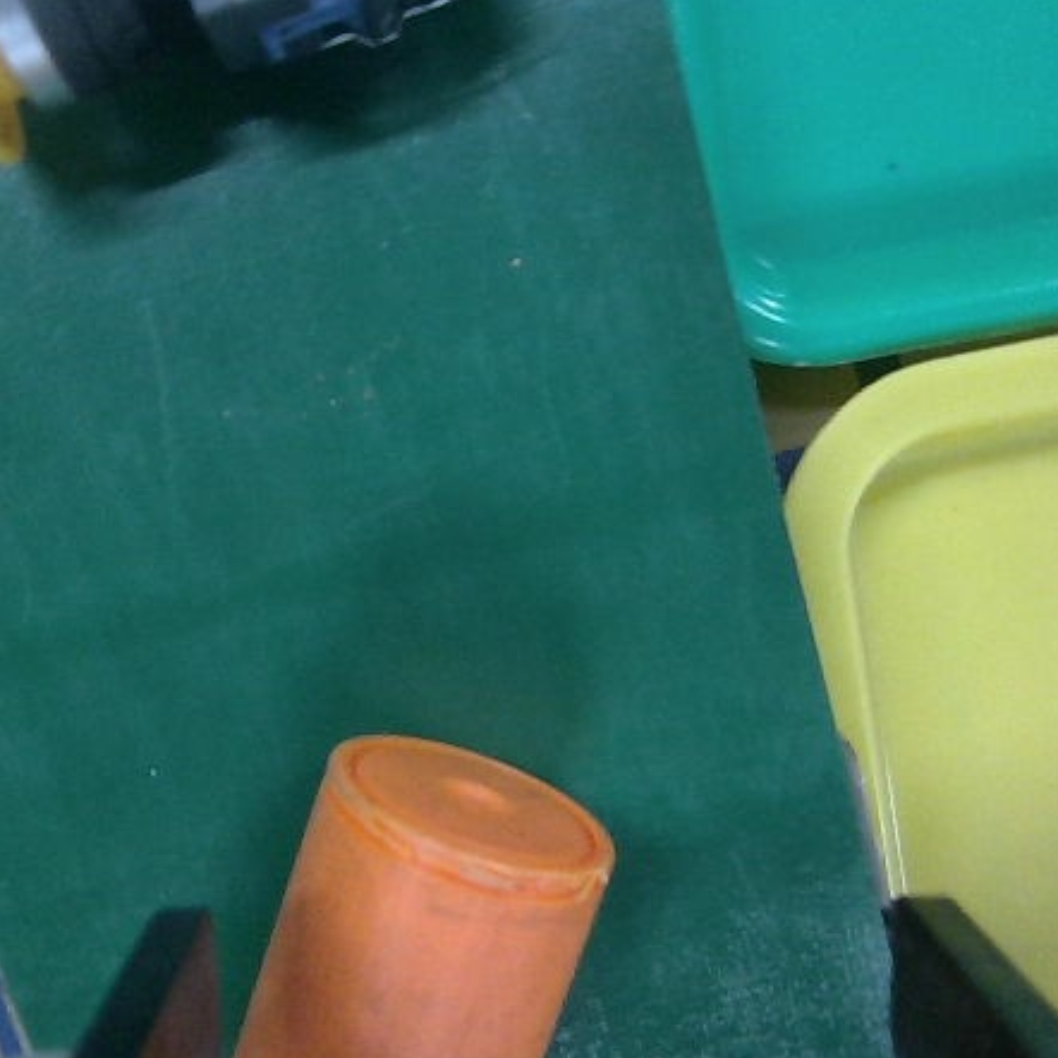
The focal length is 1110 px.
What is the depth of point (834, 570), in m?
0.22
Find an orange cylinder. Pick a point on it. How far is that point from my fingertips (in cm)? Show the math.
Where the fingertips would meet: at (546, 927), depth ≈ 16.0 cm
Orange cylinder: at (451, 874), depth ≈ 14.1 cm
Forward = object depth − fingertip depth = 14.1 − 16.0 = -1.9 cm
Right of the fingertips ≈ -1.3 cm
Down from the fingertips ≈ -1.4 cm
Total distance = √(forward² + right² + down²) = √((-1.9)² + (-1.3)² + (-1.4)²) = 2.7 cm
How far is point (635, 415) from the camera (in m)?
0.18
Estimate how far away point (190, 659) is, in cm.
18.4
